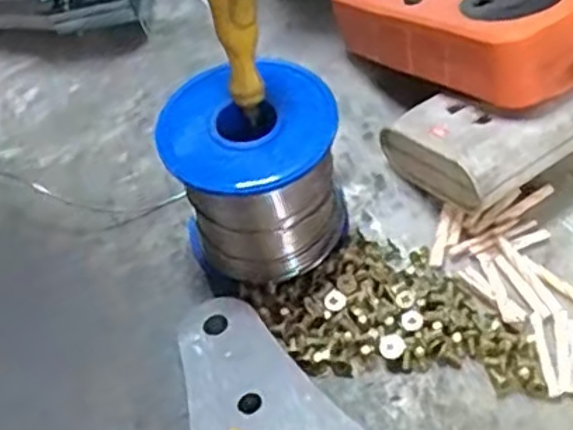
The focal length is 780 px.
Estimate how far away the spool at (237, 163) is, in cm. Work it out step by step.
Edges: (257, 60), (256, 284)
True size ~ 8.6 cm
Size in pixels = sqrt((257 - 256)**2 + (284 - 60)**2) = 224 px
Distance = focal length * true size / size in pixels = 780 * 8.6 / 224 = 29.9 cm
